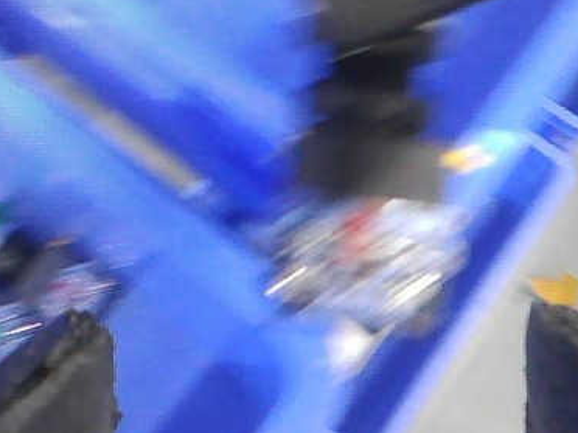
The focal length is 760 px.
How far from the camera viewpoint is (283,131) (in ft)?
0.867

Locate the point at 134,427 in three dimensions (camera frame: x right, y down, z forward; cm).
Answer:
(-7.6, 10.3, 38.2)

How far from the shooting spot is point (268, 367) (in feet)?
0.920

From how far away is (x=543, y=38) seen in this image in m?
0.302

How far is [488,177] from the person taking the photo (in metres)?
0.264

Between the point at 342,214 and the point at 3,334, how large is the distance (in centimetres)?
26.7

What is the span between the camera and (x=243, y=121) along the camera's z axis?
0.272m

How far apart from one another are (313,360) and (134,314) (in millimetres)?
181

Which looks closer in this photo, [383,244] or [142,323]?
[383,244]

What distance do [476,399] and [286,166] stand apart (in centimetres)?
97.1

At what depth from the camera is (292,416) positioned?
0.233 meters

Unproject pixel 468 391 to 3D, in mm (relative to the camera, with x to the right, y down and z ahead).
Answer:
(247, 241, 1054)

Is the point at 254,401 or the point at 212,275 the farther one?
the point at 254,401

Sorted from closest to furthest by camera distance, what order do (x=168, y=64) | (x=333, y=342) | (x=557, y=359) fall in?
(x=557, y=359), (x=333, y=342), (x=168, y=64)

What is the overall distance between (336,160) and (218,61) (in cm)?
14.3

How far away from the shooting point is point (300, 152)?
14.7 centimetres

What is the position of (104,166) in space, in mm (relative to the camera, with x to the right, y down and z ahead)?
(-62, -17, 257)

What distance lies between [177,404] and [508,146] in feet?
0.703

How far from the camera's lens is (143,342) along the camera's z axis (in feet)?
1.293

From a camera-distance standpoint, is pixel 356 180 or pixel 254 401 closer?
pixel 356 180

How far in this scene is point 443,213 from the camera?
0.475 ft

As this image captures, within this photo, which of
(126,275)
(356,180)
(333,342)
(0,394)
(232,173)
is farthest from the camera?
(126,275)
